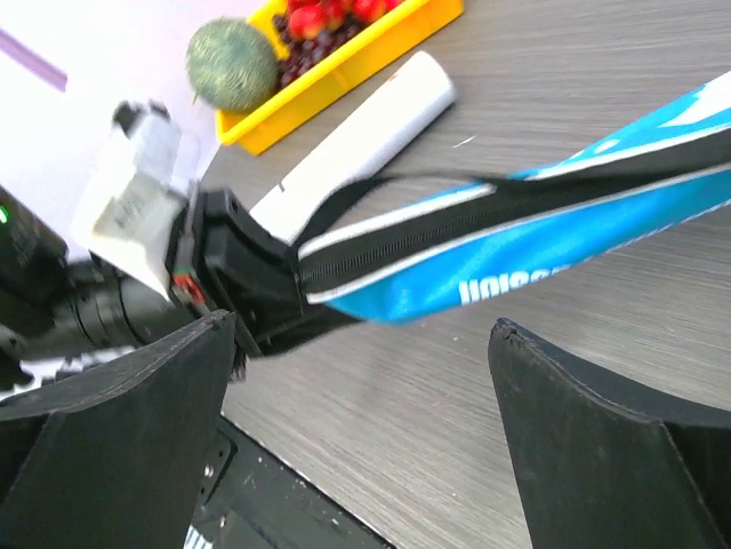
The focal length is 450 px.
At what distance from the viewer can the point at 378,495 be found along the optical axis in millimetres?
373

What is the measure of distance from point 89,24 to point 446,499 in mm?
729

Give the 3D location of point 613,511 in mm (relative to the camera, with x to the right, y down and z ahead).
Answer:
(42, 40, 75)

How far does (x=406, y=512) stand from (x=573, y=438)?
311mm

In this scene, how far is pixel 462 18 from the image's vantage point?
0.549m

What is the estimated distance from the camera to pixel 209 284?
22.0cm

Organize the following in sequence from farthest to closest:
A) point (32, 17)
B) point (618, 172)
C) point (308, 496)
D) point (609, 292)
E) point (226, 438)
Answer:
point (32, 17) → point (226, 438) → point (308, 496) → point (609, 292) → point (618, 172)

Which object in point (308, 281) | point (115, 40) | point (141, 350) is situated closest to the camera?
point (141, 350)

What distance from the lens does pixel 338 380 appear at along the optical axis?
0.436 m

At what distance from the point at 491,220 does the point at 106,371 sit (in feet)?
0.561

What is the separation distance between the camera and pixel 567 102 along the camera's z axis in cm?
42.8

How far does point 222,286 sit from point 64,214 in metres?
0.561

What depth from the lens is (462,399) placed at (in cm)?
36.9

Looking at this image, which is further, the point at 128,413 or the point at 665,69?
the point at 665,69

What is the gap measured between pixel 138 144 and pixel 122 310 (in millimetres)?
100

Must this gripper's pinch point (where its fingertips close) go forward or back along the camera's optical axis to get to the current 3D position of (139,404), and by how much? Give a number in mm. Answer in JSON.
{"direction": "back", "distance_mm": 60}

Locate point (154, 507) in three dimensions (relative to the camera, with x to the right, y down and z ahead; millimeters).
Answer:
(-46, 50, 96)

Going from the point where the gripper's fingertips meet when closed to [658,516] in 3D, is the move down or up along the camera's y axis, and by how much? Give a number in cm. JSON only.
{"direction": "down", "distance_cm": 1.8}

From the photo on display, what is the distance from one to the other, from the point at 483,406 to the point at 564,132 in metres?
0.263

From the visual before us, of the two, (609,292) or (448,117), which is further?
(448,117)

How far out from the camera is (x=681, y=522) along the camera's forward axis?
0.063 m

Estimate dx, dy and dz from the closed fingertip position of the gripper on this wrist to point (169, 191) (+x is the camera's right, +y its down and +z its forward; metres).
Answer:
(-0.081, -0.053, 0.039)

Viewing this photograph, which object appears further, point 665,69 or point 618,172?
point 665,69

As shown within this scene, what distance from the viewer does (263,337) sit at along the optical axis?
27.0 cm

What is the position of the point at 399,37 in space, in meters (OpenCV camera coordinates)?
(0.039, -0.293, 0.550)

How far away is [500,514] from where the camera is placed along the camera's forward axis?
32.3 centimetres

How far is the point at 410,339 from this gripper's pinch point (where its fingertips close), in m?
0.272
